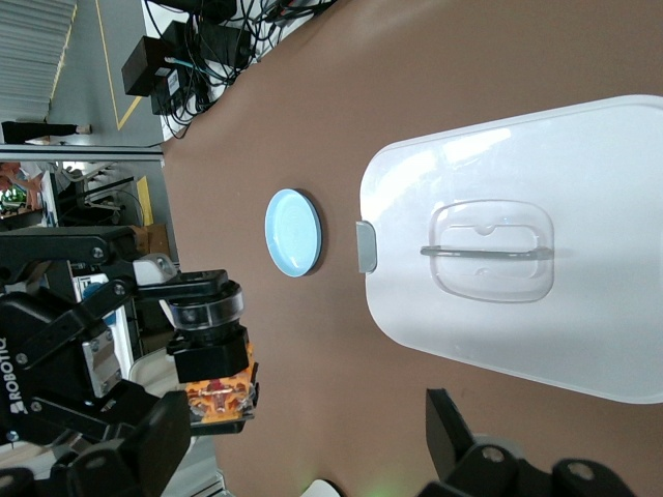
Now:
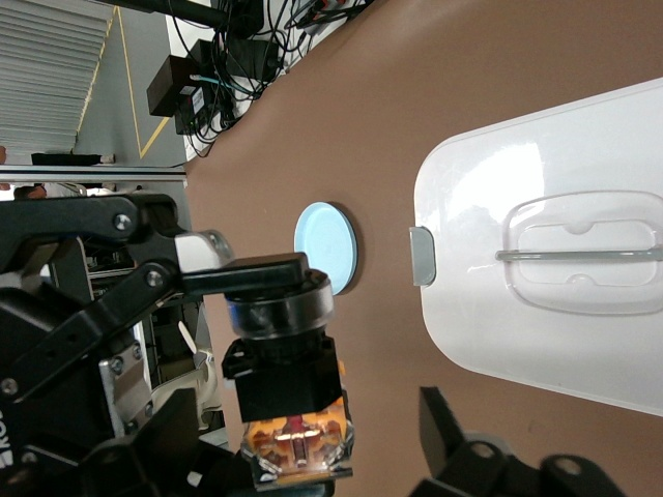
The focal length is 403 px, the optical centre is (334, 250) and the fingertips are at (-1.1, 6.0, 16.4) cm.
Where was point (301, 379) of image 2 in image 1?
[218, 355]
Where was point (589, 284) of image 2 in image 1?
[491, 276]
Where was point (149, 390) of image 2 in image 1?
[119, 362]
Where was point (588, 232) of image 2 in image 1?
[491, 233]
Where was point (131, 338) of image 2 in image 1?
[104, 326]
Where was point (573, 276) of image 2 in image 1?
[480, 270]
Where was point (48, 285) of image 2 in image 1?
[44, 288]
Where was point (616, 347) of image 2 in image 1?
[509, 328]
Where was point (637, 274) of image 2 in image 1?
[524, 270]
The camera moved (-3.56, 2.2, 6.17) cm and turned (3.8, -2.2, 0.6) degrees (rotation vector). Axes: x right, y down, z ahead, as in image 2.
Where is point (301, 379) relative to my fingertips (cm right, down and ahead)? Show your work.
Same point in image 1: (218, 355)
Lens distortion: small
Without the rotation = (218, 355) rotated by (-3.8, 2.2, -0.6) degrees = (234, 384)
Parallax in x = 234 - 301 = -67 px
Pixels from centre = 234 - 334 = -100 px
Depth = (focal length * move right - pixels from centre * move ahead) / parallax = (403 * (-3.56) - (-100) * 6.17) / (-67) = (-1434.68 - (-617)) / (-67) = -817.68 / (-67) = 12.2 cm
Right of the camera = (x - centre x) * depth / focal length = (301 - 334) * 12.2 / 403 = -1.0 cm
Down from the camera = (y - centre y) * depth / focal length = (379 - 250) * 12.2 / 403 = 3.9 cm
From the fingertips = (right, down, depth) - fingertips = (-1.0, 3.9, 12.2) - (-1.1, 6.0, 16.4) = (0.1, -2.1, -4.2) cm
Between the fingers? no
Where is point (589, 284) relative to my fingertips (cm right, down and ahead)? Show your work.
Same point in image 1: (491, 276)
Lens distortion: small
Without the rotation = (491, 276) rotated by (-3.8, 2.2, -0.6) degrees = (511, 302)
Parallax in x = 511 - 589 = -78 px
Pixels from centre = 511 - 334 = 177 px
Depth = (focal length * move right - pixels from centre * move ahead) / parallax = (403 * (-3.56) - 177 * 6.17) / (-78) = (-1434.68 - 1092.09) / (-78) = -2526.77 / (-78) = 32.4 cm
Right of the camera: about 20.9 cm
Down from the camera: about 2.8 cm
From the fingertips = (right, down, depth) - fingertips = (20.9, 2.8, 32.4) - (-1.1, 6.0, 16.4) = (22.0, -3.2, 16.0) cm
Between the fingers? no
